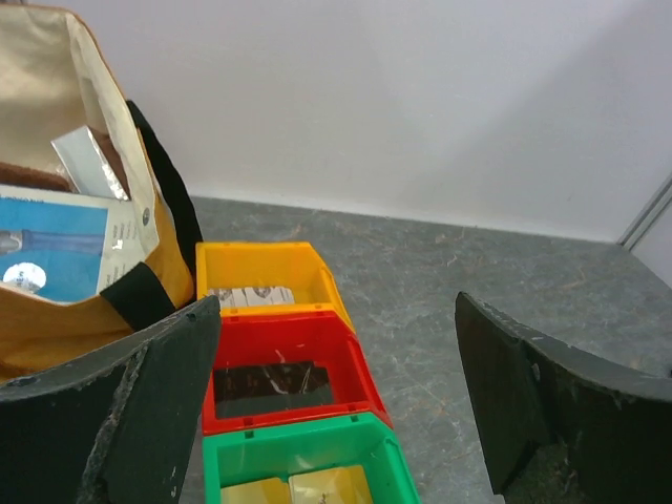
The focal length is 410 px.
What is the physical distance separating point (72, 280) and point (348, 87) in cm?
48.6

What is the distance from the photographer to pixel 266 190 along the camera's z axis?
2.441ft

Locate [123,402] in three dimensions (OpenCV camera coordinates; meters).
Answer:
(-0.044, 0.030, 0.083)

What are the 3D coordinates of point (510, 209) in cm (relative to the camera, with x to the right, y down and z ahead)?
(35.4, -9.2, 86.2)

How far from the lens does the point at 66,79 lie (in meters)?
0.407

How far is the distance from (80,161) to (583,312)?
2.457ft

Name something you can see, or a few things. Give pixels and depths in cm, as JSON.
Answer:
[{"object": "red bin", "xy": [278, 337], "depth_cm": 43.7}, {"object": "yellow bin", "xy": [264, 263], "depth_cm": 52.1}]

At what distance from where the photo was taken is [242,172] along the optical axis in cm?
71.4

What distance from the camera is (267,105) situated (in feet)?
2.141

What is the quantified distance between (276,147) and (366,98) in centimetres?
17.1

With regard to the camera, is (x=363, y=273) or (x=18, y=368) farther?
(x=363, y=273)

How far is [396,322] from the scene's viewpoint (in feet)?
1.858

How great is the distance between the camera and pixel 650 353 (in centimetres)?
64.3

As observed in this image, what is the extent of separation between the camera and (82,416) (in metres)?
0.070

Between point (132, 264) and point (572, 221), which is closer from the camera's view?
point (132, 264)

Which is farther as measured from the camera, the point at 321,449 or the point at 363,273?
the point at 363,273

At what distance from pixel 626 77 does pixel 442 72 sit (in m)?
0.345

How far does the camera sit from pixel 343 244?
68.7 centimetres
